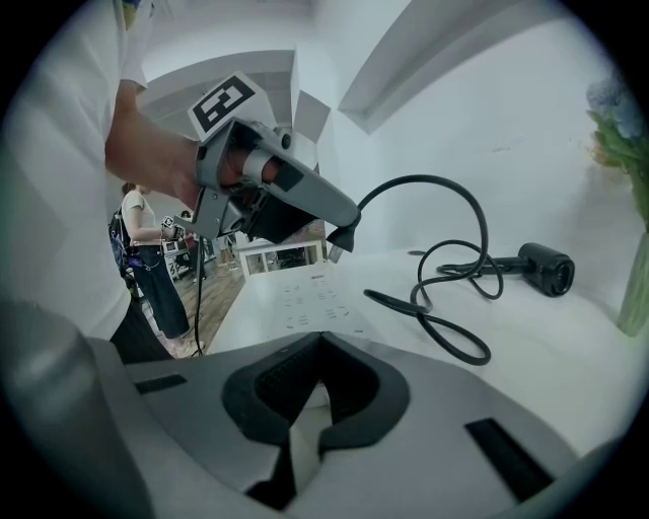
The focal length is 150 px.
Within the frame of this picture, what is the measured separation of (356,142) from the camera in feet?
2.341

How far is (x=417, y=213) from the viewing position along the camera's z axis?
0.537 metres

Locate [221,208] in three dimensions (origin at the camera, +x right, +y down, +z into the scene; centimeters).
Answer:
(-9.5, -4.5, 12.3)

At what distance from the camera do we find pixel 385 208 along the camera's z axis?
2.399 feet

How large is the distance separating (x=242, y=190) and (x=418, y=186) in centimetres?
60.8

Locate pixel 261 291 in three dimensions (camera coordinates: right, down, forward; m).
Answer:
(-0.140, 0.077, 0.320)

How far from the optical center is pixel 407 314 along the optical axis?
0.182 metres

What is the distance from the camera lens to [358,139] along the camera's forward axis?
71.2 cm

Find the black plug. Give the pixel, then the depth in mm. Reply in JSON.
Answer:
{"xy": [339, 235], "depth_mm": 138}

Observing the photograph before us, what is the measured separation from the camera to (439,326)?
0.149 meters

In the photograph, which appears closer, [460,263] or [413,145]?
[460,263]

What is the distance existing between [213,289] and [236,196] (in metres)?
3.133

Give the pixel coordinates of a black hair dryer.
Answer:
(548, 269)

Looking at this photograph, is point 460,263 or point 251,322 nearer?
point 251,322

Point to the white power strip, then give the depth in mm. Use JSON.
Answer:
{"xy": [309, 298], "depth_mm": 267}

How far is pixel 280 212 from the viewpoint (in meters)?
0.162

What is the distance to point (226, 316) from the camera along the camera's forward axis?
0.222 m

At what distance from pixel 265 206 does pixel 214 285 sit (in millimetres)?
3364

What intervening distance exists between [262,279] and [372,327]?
32.4cm

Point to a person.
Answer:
(143, 254)

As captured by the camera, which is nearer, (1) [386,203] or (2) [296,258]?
(1) [386,203]
